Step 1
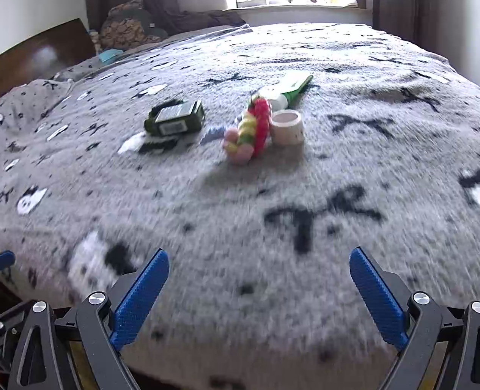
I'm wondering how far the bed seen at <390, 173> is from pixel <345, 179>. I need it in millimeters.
Best guess: 45mm.
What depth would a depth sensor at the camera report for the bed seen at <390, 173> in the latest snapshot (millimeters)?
It's 172mm away.
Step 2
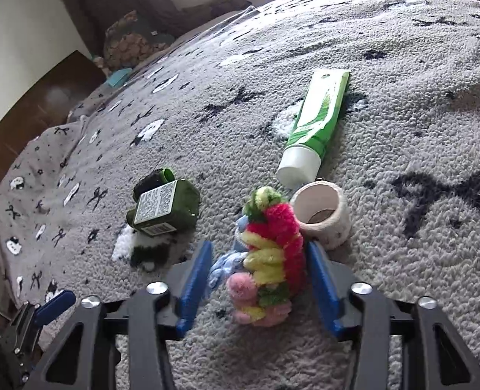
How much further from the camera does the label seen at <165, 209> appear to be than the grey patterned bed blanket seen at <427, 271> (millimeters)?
by 102mm
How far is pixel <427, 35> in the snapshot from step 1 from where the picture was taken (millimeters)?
The depth is 909mm.
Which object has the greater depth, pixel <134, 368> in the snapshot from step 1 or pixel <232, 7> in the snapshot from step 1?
My answer is pixel <232, 7> in the snapshot from step 1.
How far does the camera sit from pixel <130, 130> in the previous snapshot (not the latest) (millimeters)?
It's 334mm away.
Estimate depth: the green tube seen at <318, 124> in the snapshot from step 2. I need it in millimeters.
About 170mm.
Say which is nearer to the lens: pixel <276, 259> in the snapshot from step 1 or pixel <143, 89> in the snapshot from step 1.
Pretty sure it's pixel <276, 259> in the snapshot from step 1.
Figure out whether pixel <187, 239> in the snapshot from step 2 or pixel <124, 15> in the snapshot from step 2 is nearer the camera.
Pixel <187, 239> in the snapshot from step 2 sits closer.
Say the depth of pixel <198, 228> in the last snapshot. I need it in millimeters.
About 192mm.
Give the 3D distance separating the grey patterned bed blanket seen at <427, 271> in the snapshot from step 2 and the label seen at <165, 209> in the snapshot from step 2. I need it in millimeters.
Around 190mm, point to point.
